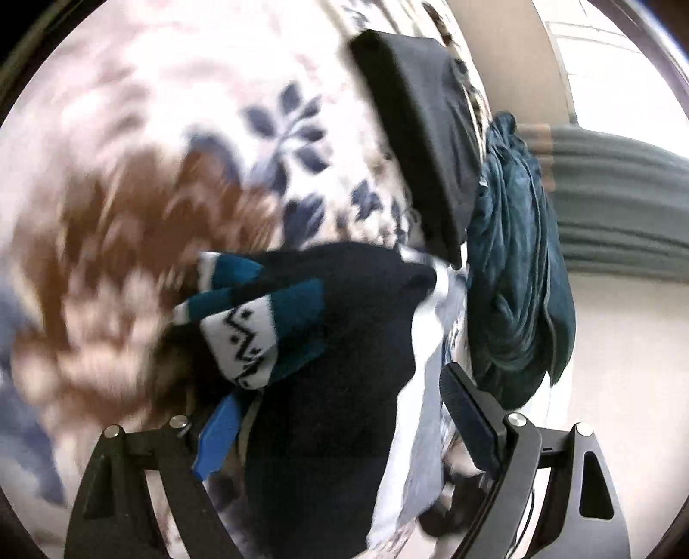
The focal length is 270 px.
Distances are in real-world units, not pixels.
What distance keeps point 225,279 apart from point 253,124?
81 millimetres

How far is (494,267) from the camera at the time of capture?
49.1 centimetres

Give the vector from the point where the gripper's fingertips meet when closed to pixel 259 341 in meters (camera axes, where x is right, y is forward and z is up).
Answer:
(-0.032, -0.041, 0.017)

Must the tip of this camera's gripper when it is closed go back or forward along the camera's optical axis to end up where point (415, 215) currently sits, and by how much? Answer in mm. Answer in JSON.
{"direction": "forward", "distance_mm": 153}

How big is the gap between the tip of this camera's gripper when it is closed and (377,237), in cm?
12.3

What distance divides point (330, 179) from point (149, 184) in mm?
115

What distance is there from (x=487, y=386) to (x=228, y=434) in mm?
934

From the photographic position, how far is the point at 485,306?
1.661ft

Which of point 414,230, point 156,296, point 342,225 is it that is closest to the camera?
point 156,296

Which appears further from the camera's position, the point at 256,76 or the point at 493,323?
the point at 493,323

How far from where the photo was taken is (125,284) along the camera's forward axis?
0.071 meters

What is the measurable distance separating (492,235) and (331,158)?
1.513 feet

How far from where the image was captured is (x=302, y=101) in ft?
0.431

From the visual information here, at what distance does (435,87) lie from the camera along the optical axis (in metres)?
0.242

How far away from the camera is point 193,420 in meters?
0.072

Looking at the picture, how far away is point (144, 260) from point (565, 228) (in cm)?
175.0

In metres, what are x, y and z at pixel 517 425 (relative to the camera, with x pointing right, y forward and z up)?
(0.056, 0.065, -0.044)

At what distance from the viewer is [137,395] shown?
0.242 ft

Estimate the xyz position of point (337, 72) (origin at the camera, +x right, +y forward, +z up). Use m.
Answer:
(-0.008, 0.154, 0.172)

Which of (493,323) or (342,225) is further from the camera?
(493,323)

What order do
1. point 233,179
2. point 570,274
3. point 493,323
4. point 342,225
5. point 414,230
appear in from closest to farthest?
point 233,179 → point 342,225 → point 414,230 → point 493,323 → point 570,274

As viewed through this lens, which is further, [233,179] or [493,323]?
[493,323]

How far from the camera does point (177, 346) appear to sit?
0.090 m

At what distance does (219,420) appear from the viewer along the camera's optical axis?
7.6cm

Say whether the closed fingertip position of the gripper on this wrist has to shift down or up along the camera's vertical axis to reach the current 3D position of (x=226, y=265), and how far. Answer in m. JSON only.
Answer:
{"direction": "up", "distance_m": 0.045}

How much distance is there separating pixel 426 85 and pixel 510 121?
34.34 inches

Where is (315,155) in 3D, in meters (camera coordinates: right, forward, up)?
(-0.020, 0.148, 0.085)
